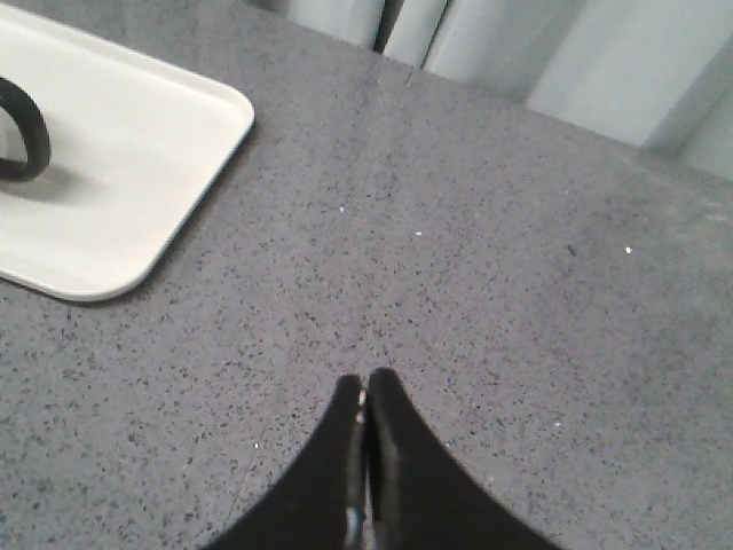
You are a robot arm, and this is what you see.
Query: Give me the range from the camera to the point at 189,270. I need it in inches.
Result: 13.3 in.
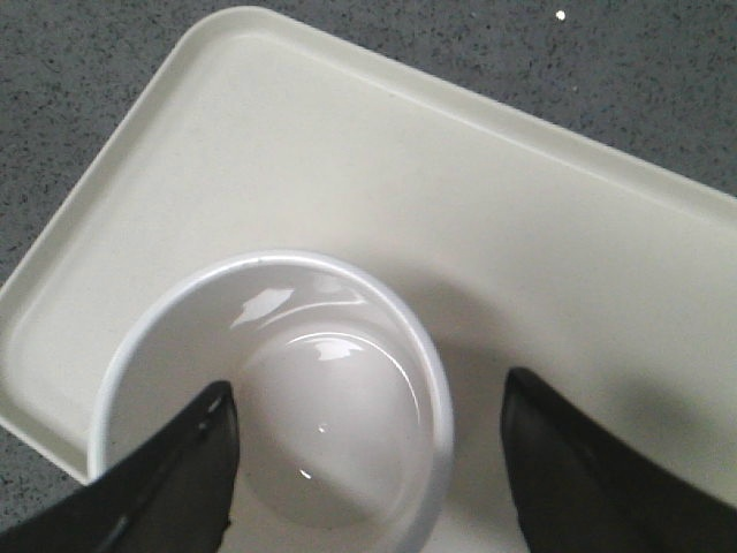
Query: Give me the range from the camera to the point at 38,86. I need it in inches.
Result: 11.7 in.
